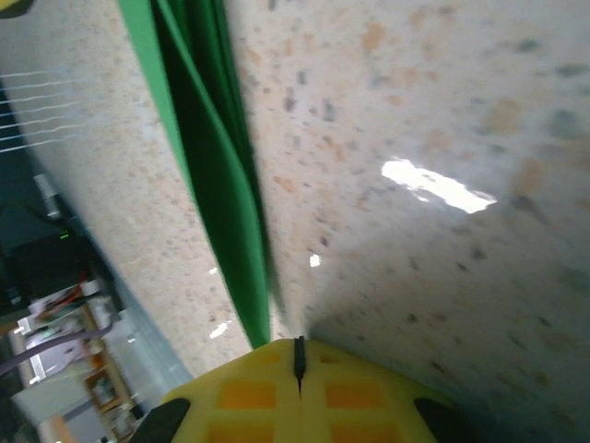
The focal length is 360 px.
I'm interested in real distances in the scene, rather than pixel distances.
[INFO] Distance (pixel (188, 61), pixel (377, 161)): 47 millimetres
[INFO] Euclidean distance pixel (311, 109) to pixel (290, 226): 28 millimetres
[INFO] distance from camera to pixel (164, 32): 79 millimetres
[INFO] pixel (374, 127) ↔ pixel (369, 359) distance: 49 millimetres
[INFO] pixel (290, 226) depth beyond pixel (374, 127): 27 millimetres
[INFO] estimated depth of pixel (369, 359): 76 millimetres
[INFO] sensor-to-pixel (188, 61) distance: 76 millimetres
